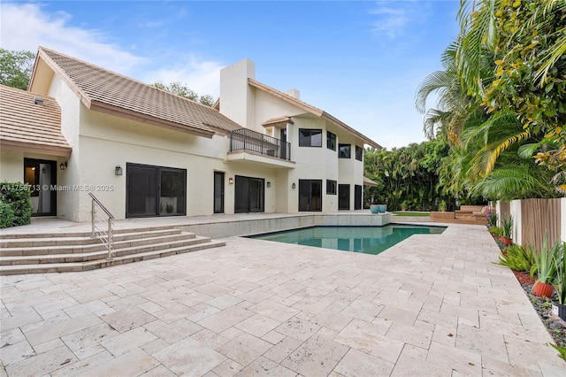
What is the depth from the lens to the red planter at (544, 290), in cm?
441.4
